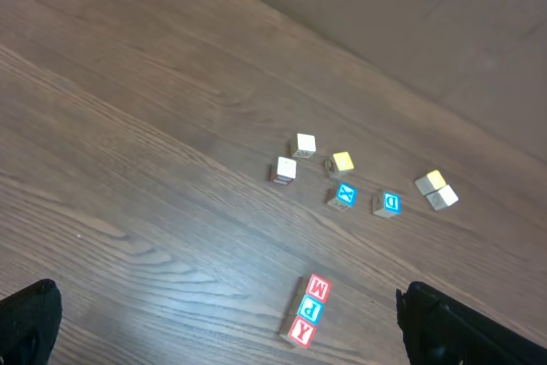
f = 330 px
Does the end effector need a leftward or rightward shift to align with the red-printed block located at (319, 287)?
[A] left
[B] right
[B]
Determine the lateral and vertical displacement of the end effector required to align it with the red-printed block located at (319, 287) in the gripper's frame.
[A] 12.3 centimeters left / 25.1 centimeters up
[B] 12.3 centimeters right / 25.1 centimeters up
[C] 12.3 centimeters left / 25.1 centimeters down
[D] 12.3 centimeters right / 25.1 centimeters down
[D]
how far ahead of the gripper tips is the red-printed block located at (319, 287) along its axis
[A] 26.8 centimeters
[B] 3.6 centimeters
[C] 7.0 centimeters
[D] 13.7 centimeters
[A]
